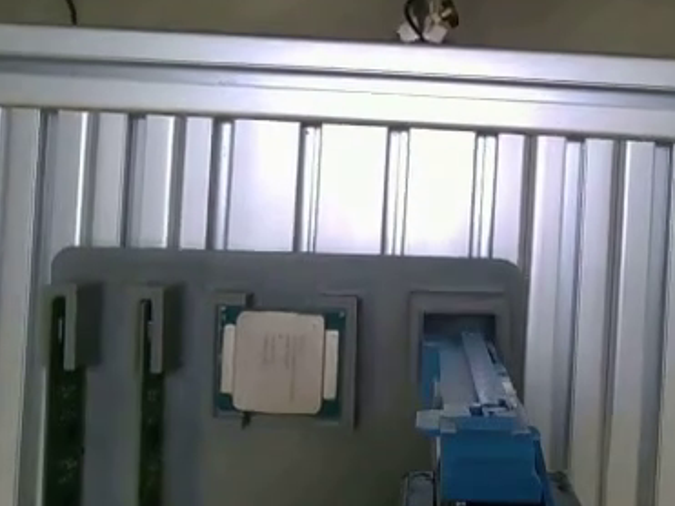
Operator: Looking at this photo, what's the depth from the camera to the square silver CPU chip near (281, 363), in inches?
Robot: 12.0 in.
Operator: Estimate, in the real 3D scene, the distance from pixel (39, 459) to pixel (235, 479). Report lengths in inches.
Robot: 3.6 in.
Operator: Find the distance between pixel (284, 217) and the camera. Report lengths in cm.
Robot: 32.4 cm.
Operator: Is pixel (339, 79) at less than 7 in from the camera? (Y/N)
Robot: N.
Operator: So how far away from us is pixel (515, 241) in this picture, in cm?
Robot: 31.2 cm.
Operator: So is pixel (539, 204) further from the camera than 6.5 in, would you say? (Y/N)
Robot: Y.
